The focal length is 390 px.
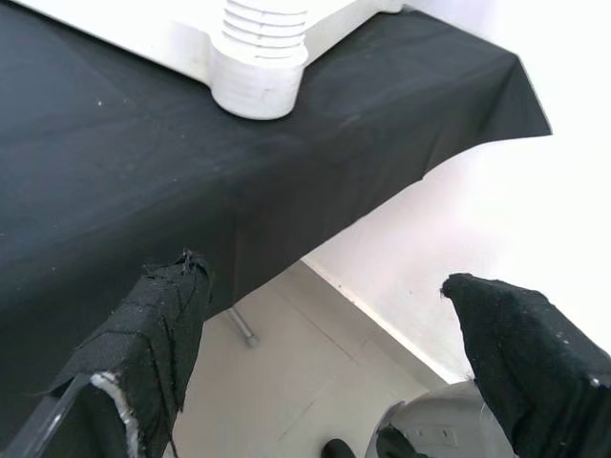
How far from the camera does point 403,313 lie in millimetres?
966

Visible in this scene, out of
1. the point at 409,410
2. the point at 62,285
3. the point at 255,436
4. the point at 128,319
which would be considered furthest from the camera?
the point at 255,436

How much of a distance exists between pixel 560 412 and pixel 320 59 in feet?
1.143

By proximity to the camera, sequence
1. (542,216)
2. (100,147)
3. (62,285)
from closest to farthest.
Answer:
(62,285)
(100,147)
(542,216)

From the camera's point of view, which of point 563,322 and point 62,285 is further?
point 62,285

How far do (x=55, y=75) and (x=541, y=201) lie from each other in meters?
0.648

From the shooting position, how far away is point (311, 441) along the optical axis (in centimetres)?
87.1

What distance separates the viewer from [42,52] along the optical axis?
0.267 metres

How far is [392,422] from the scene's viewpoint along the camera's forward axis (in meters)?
0.458

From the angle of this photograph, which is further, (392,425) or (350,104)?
(392,425)

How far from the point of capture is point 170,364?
0.249 feet

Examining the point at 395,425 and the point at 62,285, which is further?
the point at 395,425

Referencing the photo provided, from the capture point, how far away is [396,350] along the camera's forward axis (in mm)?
1038

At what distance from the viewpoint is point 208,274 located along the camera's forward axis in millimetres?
101

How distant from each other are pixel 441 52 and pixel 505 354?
43.4 centimetres

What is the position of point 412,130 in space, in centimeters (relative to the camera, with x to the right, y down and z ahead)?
(9.1, -8.8, 34.9)

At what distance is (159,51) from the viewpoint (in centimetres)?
27.2

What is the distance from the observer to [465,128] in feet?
1.424

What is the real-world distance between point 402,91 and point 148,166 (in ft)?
0.775

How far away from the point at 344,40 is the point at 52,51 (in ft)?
0.863

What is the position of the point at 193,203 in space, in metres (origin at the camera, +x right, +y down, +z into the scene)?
(-0.063, -0.013, 0.208)

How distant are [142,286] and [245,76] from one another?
7.62 inches

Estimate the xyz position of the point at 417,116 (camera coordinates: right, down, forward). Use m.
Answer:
(0.095, -0.100, 0.349)
